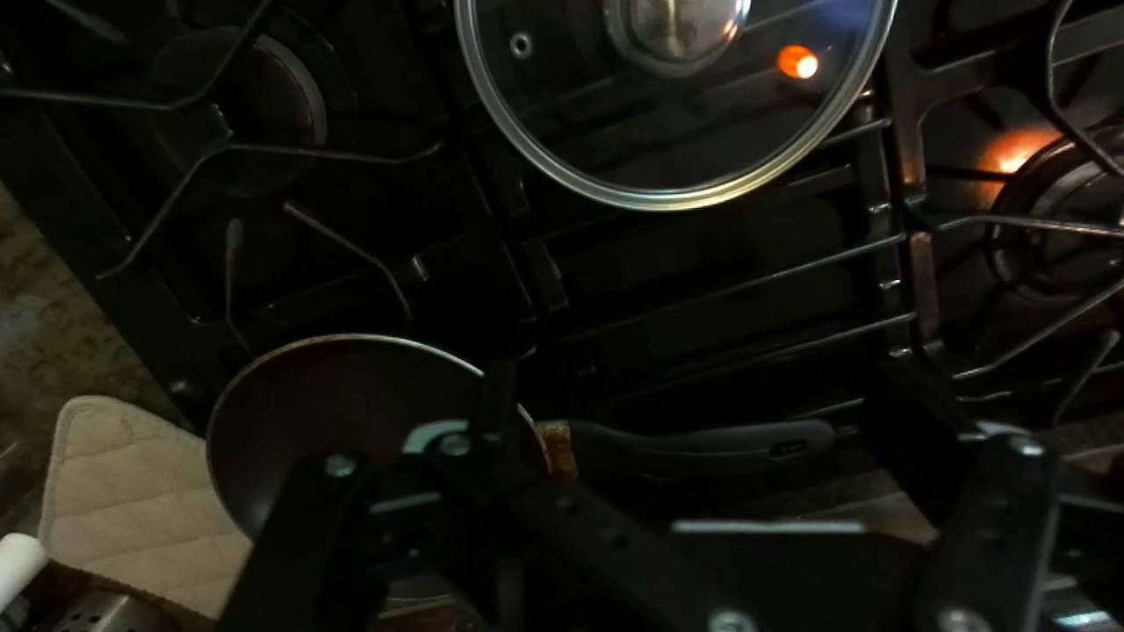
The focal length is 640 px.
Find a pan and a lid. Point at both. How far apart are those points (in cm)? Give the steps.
Pan: pixel (320, 398), depth ≈ 38.7 cm
Lid: pixel (676, 115), depth ≈ 31.8 cm
Offset in the image plane ≈ 25.1 cm
Depth offset = 38.7 − 31.8 = 6.9 cm
Straight-line distance = √(offset in the image plane² + depth offset²) = √(25.1² + 6.9²) = 26.0 cm
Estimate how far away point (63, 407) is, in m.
0.474
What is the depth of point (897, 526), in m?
0.482
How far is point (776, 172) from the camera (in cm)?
31.2
